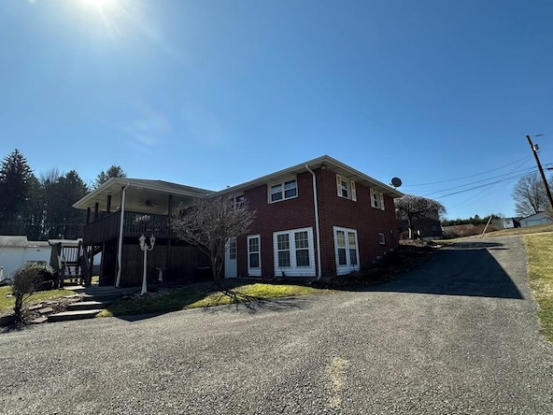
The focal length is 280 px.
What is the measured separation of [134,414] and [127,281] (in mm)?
11579

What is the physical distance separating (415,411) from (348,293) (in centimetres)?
711

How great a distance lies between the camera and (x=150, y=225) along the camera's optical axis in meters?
14.5

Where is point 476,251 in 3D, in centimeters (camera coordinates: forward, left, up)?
(1761, -1227, -273)

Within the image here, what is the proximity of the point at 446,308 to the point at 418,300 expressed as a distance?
1041mm

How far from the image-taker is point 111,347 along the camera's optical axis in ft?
16.9

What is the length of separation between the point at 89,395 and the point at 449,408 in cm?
402

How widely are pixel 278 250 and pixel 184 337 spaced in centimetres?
891

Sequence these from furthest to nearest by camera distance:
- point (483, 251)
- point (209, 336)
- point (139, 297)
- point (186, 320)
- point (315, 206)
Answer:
point (483, 251)
point (315, 206)
point (139, 297)
point (186, 320)
point (209, 336)

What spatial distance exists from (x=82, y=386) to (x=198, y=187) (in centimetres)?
1711

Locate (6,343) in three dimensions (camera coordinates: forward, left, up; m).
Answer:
(5.85, 5.77, -2.90)

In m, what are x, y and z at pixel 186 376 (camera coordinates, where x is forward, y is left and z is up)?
(3.75, 1.21, -2.27)

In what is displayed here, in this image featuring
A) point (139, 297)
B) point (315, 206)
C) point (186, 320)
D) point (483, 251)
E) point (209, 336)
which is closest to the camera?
point (209, 336)

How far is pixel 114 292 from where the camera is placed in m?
11.4

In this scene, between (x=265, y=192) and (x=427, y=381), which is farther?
(x=265, y=192)

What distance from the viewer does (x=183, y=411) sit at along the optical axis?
9.56 feet

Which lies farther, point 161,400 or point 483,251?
point 483,251

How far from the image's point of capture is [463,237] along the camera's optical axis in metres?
33.3

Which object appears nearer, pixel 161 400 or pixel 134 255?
pixel 161 400

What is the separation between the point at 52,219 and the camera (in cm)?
4161

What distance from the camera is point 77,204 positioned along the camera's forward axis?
18.6m

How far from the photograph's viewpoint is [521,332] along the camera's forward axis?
5.12m

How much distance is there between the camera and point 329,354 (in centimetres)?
430
